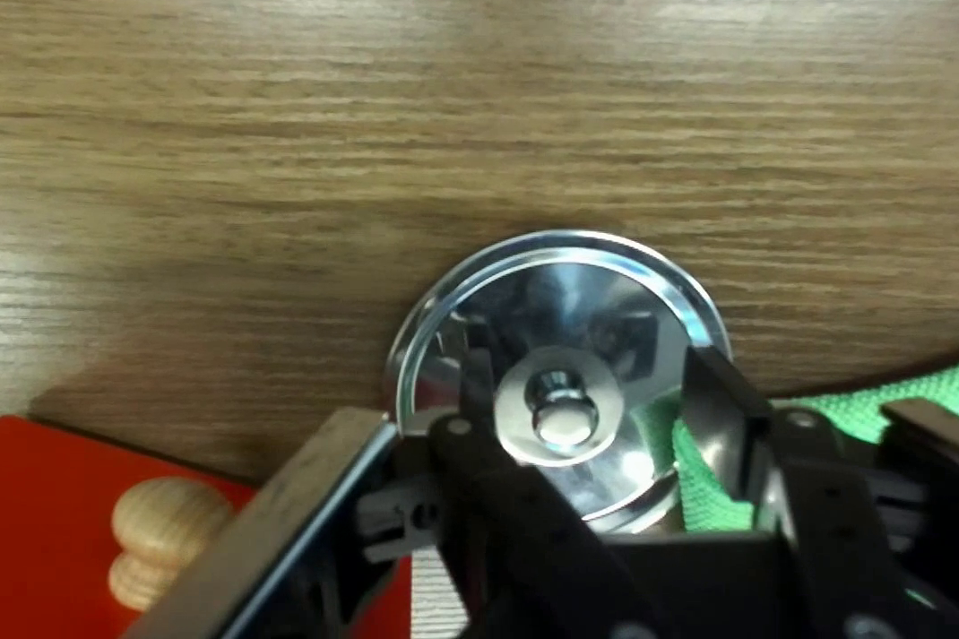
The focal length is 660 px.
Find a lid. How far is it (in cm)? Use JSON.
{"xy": [583, 310], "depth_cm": 17.1}
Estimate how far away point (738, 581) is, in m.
0.09
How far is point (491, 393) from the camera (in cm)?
14.8
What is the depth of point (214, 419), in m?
0.18
